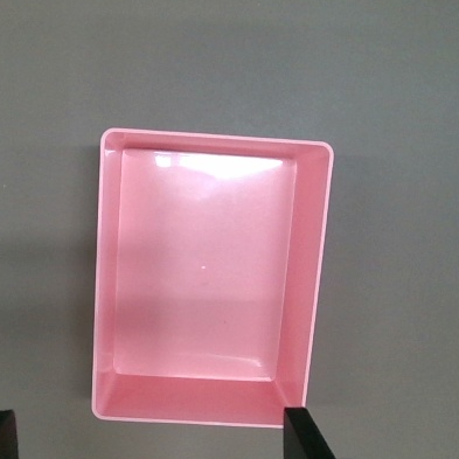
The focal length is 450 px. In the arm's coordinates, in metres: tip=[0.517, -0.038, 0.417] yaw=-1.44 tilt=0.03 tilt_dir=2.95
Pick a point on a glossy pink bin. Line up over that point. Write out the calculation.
Glossy pink bin: pixel (213, 225)
Where the gripper would land: (171, 251)
Error right in the picture ≈ 0.053 m
Error up in the picture ≈ 0.032 m
Picture right, in the arm's axes = (cos(yaw), sin(yaw)) = (cos(-1.44), sin(-1.44)) = (0.130, -0.991)
Picture up, in the arm's axes = (-sin(yaw), cos(yaw)) = (0.991, 0.130)
Move = error right × picture right + error up × picture up = 0.053 × (0.130, -0.991) + 0.032 × (0.991, 0.130) = (0.039, -0.048) m
Target = tip + move = (0.517, -0.038) + (0.039, -0.048) = (0.556, -0.086) m
Length of the move = √(0.039² + (-0.048)²) = 0.062 m
Lined up before moving (within 0.02 m)? 0.062 ≥ 0.02, so no
